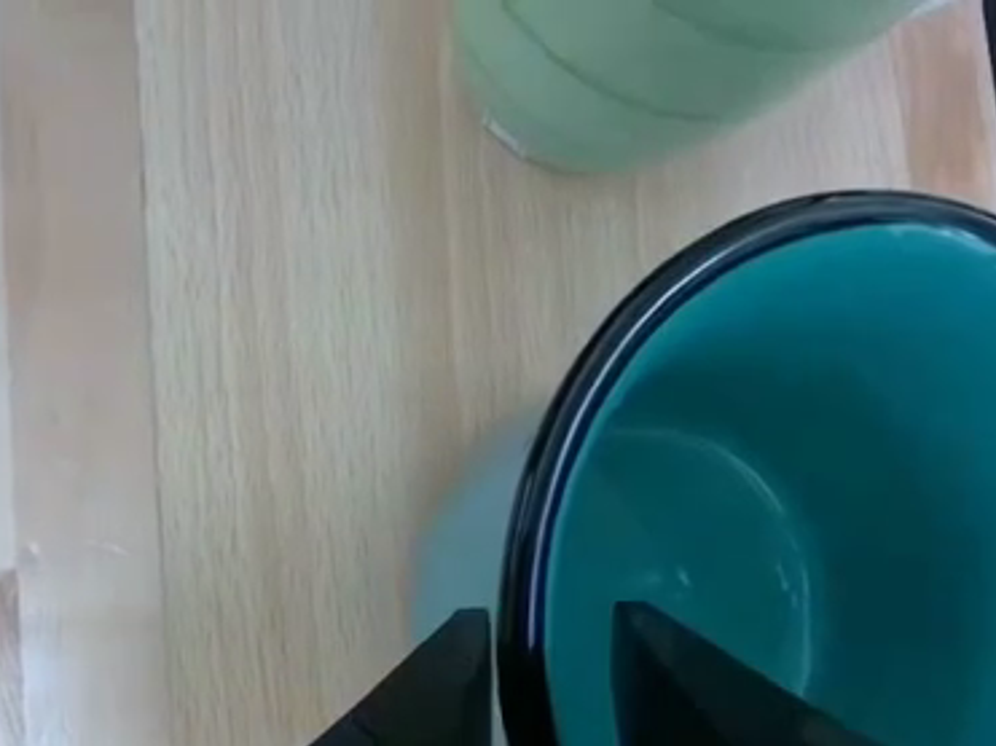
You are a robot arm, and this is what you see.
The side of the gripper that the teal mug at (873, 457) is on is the right.
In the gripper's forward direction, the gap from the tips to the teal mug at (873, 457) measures 5 cm.
